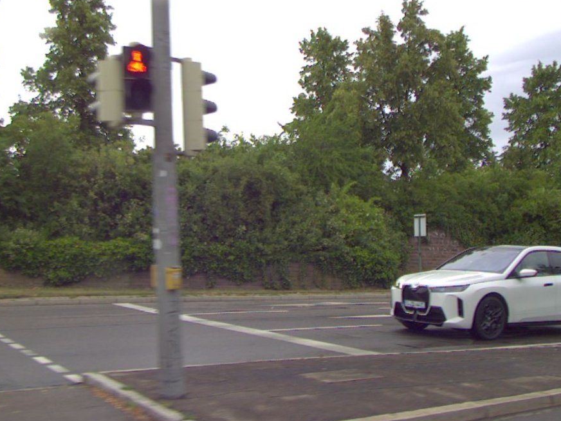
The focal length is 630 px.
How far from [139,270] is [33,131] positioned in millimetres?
5828

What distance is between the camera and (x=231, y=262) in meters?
21.7

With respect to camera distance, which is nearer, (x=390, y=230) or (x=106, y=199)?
(x=106, y=199)

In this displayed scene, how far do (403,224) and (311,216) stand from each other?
722 centimetres

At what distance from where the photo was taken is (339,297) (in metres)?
19.1

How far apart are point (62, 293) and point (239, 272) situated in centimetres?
714

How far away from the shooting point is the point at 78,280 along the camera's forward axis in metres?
19.8

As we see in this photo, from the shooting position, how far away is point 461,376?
6.76m

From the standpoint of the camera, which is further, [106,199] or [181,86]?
[106,199]

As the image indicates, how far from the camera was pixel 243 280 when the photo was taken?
2186cm

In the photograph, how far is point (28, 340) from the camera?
8929 millimetres

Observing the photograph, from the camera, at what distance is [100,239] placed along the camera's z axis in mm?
20360

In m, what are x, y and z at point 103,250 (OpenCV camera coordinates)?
(-5.81, 1.25, 20.26)

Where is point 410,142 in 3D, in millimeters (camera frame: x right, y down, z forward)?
(6522, -3292, 33578)

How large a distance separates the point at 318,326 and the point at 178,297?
248 inches

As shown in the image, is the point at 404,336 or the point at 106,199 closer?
the point at 404,336

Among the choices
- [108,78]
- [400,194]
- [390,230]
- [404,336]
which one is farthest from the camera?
[400,194]

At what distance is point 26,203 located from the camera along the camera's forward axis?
20.9 meters

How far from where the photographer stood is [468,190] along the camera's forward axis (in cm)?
3236

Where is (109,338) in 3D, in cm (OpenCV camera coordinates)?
(-260, 185, 930)

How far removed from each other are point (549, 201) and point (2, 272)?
2541 centimetres

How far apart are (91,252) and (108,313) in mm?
7715

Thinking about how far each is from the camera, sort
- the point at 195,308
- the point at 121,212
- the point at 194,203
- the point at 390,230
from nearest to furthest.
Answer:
the point at 195,308, the point at 121,212, the point at 194,203, the point at 390,230
